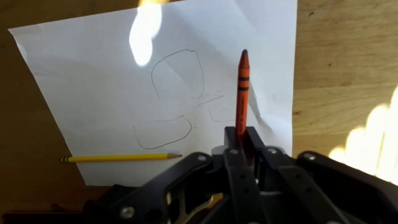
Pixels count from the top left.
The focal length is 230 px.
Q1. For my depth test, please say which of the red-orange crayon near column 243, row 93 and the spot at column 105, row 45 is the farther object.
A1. The spot at column 105, row 45

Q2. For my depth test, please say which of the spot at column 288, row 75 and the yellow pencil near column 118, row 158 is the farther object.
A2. The yellow pencil near column 118, row 158

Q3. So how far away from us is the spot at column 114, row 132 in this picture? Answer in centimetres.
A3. About 27.9cm

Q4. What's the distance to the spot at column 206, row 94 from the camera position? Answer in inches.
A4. About 9.3in

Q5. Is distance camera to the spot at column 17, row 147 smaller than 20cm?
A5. No

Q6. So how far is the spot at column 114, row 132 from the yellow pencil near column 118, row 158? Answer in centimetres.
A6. About 3.7cm

